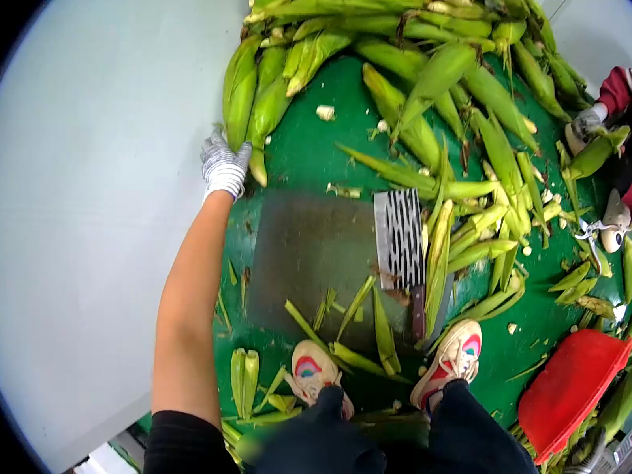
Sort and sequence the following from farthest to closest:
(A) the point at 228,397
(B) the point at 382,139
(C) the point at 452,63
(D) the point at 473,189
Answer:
1. (A) the point at 228,397
2. (B) the point at 382,139
3. (D) the point at 473,189
4. (C) the point at 452,63

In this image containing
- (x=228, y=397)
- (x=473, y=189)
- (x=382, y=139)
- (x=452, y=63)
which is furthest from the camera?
(x=228, y=397)

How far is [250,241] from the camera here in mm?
537

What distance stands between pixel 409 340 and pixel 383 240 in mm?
230

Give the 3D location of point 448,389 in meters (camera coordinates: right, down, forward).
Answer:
(0.210, 0.251, 0.296)

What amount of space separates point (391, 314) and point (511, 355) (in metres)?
0.40

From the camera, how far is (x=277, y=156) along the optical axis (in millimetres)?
537

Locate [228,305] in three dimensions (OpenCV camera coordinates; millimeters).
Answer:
(-214, 164, 550)

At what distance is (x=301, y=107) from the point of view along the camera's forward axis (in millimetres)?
528

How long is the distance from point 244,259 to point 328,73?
0.50 m

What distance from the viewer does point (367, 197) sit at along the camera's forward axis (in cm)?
49.4

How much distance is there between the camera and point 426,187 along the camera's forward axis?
0.44m

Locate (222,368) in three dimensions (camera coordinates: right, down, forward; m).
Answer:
(-0.256, 0.347, 0.548)

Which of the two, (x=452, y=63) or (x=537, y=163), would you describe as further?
(x=537, y=163)

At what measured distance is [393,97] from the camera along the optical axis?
412 mm

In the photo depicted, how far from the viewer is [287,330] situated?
521mm

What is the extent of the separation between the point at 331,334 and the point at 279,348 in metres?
0.14

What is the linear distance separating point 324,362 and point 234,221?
1.224 ft

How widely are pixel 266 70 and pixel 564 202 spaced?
0.88 meters

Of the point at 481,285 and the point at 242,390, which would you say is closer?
the point at 481,285

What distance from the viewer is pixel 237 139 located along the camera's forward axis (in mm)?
460

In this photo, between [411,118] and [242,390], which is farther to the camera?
[242,390]

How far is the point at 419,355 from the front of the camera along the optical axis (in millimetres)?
472
